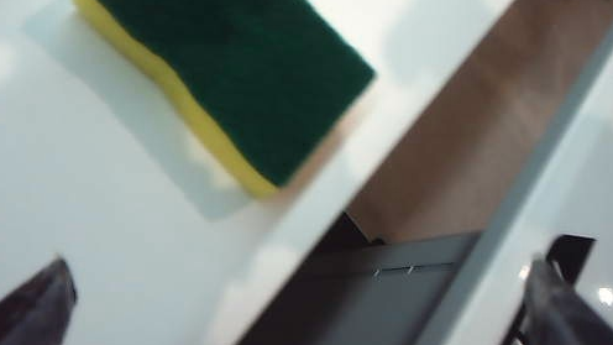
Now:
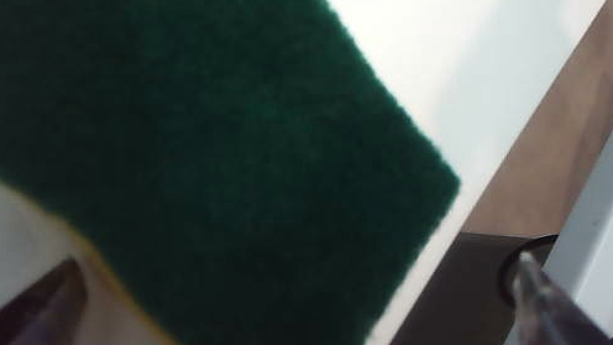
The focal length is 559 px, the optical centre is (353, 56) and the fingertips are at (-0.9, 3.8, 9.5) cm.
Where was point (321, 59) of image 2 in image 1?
[284, 2]
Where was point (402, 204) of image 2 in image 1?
[336, 77]
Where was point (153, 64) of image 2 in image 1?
out of view
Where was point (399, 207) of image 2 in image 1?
[334, 77]
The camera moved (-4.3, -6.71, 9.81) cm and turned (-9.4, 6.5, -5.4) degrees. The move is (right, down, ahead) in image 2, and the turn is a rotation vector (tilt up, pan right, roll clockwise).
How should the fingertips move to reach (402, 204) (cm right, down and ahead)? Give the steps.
Same point in image 1: (336, 77)
Lens distortion: small
Without the rotation = (336, 77) rotated by (9.4, -6.5, 5.4) degrees = (274, -20)
Parallax in y = -20 - 204 = -224 px
Pixels from centre = -20 - 56 = -76 px
Depth = (focal length · move down - pixels from centre · move ahead) / parallax = (559 · (-6.71) - (-76) · 9.81) / (-224) = (-3750.89 - (-745.56)) / (-224) = -3005.33 / (-224) = 13.4 cm
Right of the camera = (x - centre x) · depth / focal length = (402 - 353) · 13.4 / 559 = 1.2 cm
Down from the camera = (y - centre y) · depth / focal length = (204 - 56) · 13.4 / 559 = 3.5 cm
From the fingertips = (right, down, depth) - fingertips = (1.2, 3.5, 13.4) - (-0.9, 3.8, 9.5) = (2.1, -0.3, 3.9) cm
Is that point where the fingertips would close? no
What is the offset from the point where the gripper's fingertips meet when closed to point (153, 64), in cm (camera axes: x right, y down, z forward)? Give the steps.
Same point in image 1: out of view, so can't triangulate
Estimated depth ≈ 9.7 cm
Right of the camera = (x - centre x) · depth / focal length = (153 - 353) · 9.7 / 559 = -3.5 cm
Down from the camera = (y - centre y) · depth / focal length = (64 - 56) · 9.7 / 559 = 0.1 cm
From the fingertips = (right, down, depth) - fingertips = (-3.5, 0.1, 9.7) - (-0.9, 3.8, 9.5) = (-2.6, -3.7, 0.2) cm
Is that point where the fingertips would close? no
